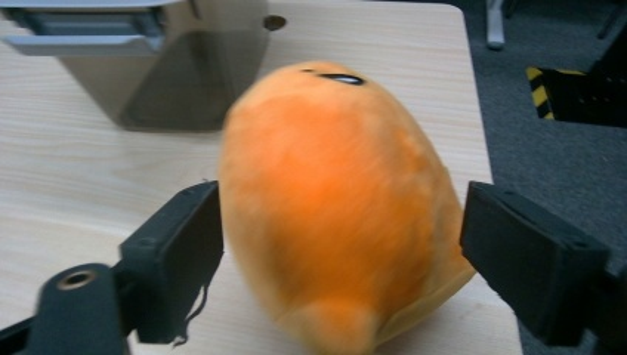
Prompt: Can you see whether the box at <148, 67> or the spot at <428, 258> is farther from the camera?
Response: the box at <148, 67>

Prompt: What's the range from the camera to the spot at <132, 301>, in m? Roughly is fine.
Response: 0.06 metres

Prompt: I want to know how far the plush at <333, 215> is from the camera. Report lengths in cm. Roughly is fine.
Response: 10 centimetres

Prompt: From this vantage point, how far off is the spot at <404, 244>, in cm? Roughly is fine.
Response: 10 centimetres

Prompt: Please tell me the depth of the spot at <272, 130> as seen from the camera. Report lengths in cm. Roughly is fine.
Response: 12 centimetres

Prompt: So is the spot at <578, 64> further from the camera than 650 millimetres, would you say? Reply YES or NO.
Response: YES

